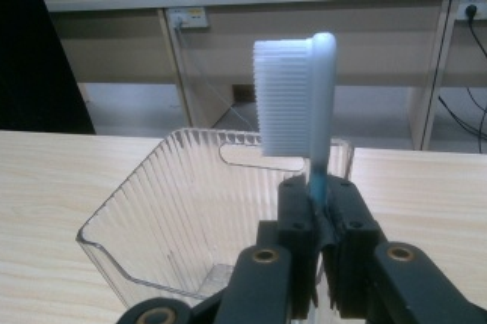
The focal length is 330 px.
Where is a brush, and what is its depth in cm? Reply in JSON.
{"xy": [294, 64], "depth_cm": 8.6}
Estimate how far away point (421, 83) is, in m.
1.41
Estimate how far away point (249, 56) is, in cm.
147.8
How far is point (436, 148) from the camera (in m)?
1.62
